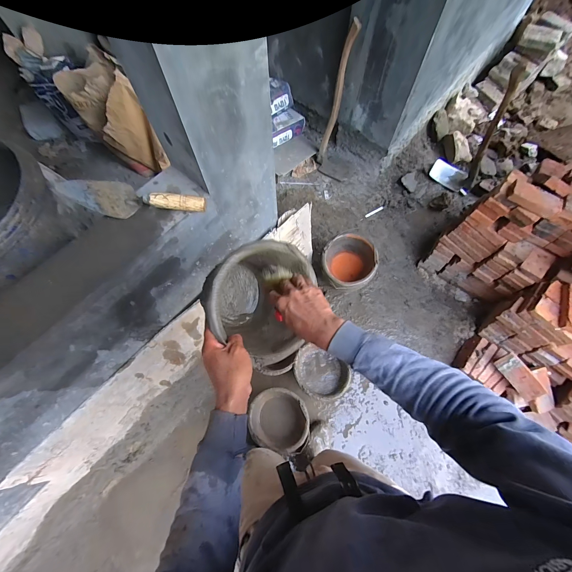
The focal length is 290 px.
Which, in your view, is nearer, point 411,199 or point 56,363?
point 56,363

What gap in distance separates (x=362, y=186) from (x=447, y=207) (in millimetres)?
547

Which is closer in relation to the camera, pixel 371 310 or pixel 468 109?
pixel 371 310

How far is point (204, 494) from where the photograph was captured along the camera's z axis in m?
0.360

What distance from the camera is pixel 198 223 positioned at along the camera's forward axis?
70.8cm

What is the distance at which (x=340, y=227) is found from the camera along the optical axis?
1.708 metres

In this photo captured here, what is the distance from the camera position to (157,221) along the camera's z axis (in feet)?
2.129

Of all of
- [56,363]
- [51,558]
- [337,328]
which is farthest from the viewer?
[51,558]

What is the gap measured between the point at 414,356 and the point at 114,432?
112.4 cm

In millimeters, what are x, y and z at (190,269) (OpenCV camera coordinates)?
(-271, -47, 809)

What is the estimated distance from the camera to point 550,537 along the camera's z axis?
8.21 inches

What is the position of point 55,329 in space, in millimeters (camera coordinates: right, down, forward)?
(-464, 88, 574)

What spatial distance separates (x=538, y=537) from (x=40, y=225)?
39.49 inches

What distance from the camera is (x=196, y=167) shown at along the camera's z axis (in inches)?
23.86

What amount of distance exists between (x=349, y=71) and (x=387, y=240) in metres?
0.911

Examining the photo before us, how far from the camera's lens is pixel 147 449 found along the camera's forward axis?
50.43 inches

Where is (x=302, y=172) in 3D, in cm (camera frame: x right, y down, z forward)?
(10.8, -72.7, 183.6)

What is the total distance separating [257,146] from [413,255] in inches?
49.04

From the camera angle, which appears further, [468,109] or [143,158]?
[468,109]

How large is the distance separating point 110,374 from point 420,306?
4.765ft

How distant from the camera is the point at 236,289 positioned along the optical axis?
2.262 feet

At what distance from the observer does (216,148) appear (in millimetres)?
604

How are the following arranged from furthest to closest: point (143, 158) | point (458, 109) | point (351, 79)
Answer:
point (458, 109) > point (143, 158) > point (351, 79)
